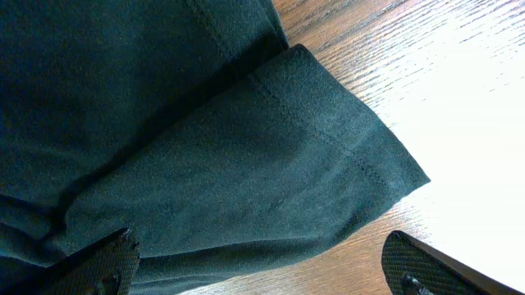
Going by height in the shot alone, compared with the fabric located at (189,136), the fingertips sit lower.
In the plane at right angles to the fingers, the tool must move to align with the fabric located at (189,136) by 4 centimeters to the left and 2 centimeters up.
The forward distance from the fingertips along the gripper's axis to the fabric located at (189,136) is 5 centimeters.
